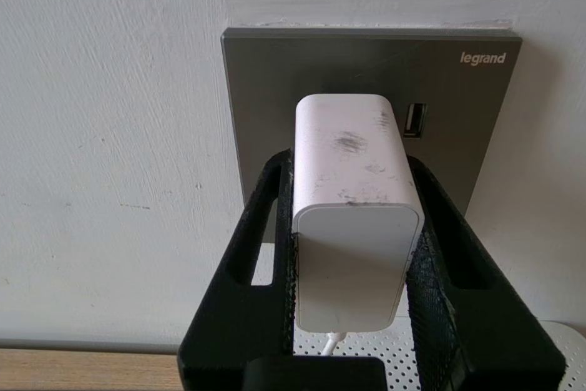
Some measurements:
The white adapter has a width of 30 millimeters.
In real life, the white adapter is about 73 millimeters long.
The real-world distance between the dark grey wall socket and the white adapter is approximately 56 millimeters.
